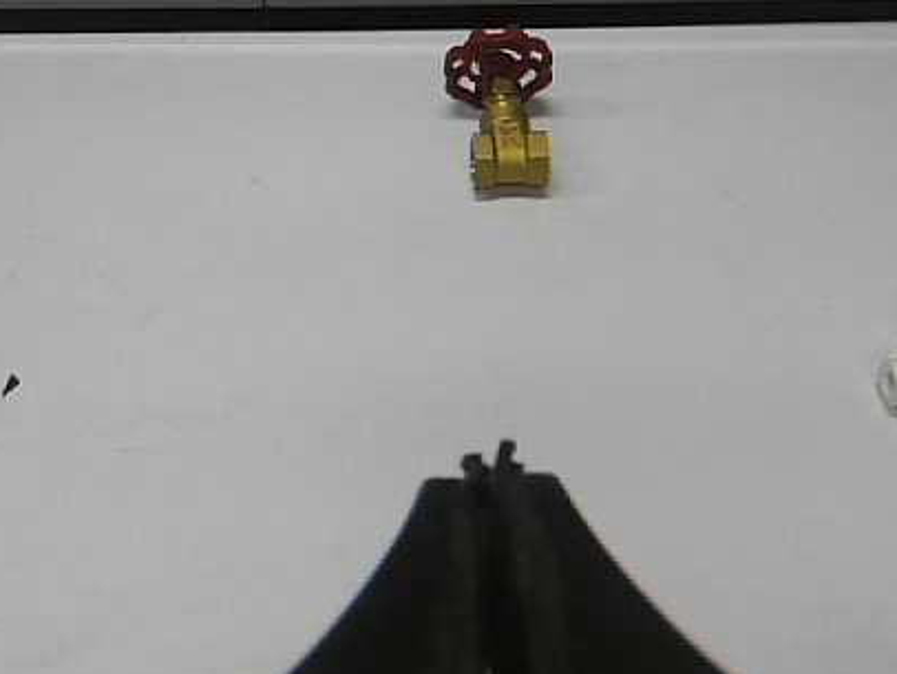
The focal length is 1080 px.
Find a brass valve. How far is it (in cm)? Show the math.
Location: (498, 67)
Edges: (499, 32), (499, 195)
Size in the image = 195 - 32 = 163 px
Physical size ~ 7.5 cm
Depth = focal length * physical size / size in the image = 1080 * 7.5 / 163 = 49.7 cm
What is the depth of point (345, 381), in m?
0.412
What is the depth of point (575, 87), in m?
0.545
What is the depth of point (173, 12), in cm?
56.9
